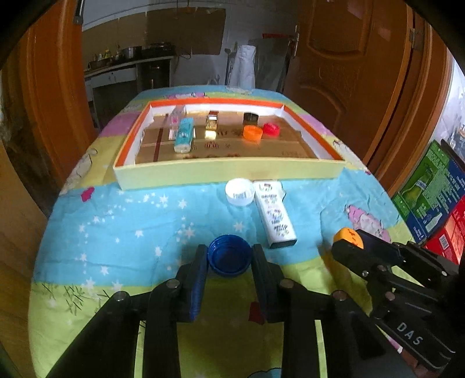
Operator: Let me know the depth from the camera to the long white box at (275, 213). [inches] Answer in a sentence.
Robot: Seen from the camera, the long white box at (275, 213) lies at a depth of 6.6 inches.
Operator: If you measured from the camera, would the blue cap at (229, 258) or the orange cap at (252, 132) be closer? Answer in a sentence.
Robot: Looking at the blue cap at (229, 258) and the orange cap at (252, 132), the camera sits closer to the blue cap.
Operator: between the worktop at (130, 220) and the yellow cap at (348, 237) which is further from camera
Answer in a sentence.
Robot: In terms of distance to the camera, between the worktop at (130, 220) and the yellow cap at (348, 237) the larger belongs to the worktop.
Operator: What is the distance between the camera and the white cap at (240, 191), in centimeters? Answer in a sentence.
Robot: In this image, the depth of the white cap at (240, 191) is roughly 18.3 centimeters.
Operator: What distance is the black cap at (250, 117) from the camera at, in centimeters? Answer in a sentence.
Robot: Seen from the camera, the black cap at (250, 117) lies at a depth of 31.6 centimeters.
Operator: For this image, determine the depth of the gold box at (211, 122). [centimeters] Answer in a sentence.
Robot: The distance from the camera to the gold box at (211, 122) is 26.5 centimeters.
